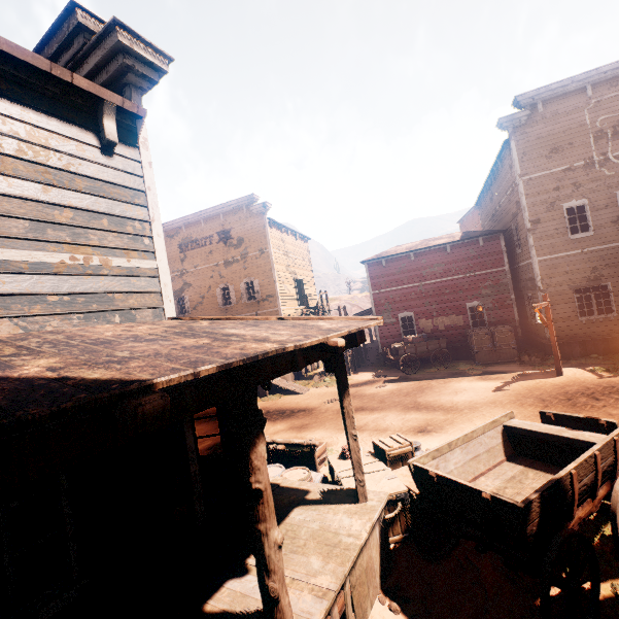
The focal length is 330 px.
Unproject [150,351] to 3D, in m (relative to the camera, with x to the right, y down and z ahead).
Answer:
(-1.23, 0.33, 2.54)

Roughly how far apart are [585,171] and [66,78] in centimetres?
1982

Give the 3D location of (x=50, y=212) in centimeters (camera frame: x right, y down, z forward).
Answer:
(-282, -105, 354)

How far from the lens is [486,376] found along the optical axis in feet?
50.6

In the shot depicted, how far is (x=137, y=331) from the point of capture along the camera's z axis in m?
3.48

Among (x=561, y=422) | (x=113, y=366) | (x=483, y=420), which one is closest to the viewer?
(x=113, y=366)

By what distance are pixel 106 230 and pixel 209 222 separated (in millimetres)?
20885

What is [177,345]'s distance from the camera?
9.20 ft

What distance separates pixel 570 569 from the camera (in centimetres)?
371

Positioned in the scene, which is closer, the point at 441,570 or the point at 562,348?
the point at 441,570

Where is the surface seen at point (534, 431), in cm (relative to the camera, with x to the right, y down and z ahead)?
(374, 203, 556)

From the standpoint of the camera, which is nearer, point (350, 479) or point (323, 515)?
point (323, 515)

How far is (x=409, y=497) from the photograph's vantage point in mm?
6061

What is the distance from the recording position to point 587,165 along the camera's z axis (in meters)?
15.4

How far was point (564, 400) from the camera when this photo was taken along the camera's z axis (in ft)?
35.7

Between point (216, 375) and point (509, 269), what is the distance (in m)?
20.8

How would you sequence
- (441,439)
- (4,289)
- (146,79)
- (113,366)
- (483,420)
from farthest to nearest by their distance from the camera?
(483,420) → (441,439) → (146,79) → (4,289) → (113,366)

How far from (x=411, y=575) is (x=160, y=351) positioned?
5.04m

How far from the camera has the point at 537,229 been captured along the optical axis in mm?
16137

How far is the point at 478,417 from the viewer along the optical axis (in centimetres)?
1057

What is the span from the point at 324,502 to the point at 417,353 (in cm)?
1462

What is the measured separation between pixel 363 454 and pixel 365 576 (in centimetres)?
292

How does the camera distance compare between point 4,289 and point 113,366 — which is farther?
point 4,289
